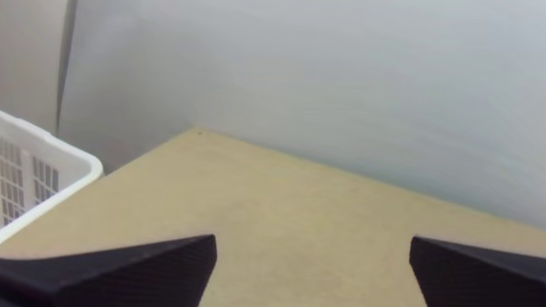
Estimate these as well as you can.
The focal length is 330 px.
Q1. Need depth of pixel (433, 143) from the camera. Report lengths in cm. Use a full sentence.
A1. In this image, the depth of pixel (433, 143) is roughly 54.7 cm.

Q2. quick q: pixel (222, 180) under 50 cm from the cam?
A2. Yes

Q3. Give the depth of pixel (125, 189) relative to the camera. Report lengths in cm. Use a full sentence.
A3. Looking through the camera, pixel (125, 189) is about 31.2 cm away.

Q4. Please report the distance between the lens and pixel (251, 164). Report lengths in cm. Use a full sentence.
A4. The depth of pixel (251, 164) is 42.7 cm.

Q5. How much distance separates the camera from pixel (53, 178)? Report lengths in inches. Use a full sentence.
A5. Pixel (53, 178) lies at roughly 17.3 in from the camera.

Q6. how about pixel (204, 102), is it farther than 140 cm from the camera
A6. No

